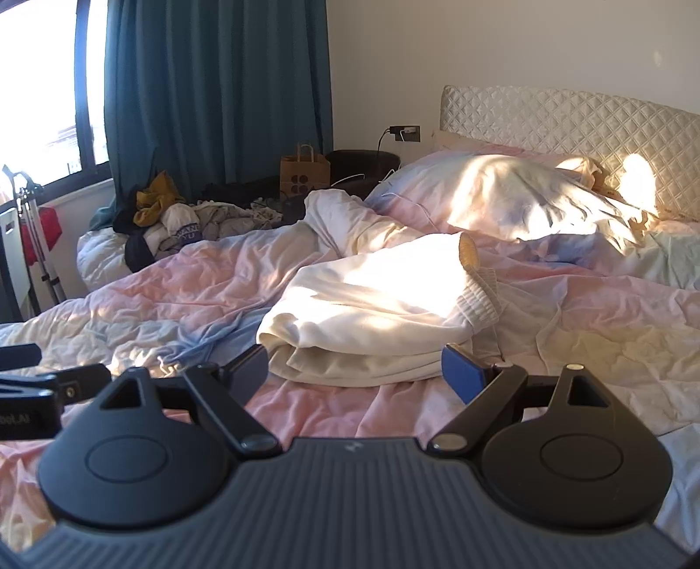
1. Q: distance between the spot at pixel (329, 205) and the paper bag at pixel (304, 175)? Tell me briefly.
About 977 millimetres.
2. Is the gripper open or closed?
The gripper is open, with a gap between its two jaws.
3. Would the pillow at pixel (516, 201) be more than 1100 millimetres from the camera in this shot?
No
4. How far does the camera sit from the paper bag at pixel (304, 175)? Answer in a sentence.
The camera is 1810 millimetres from the paper bag at pixel (304, 175).
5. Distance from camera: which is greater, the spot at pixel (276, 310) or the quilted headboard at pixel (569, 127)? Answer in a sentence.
That would be the quilted headboard at pixel (569, 127).
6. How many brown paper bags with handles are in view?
Just one
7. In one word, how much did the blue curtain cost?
Unknown
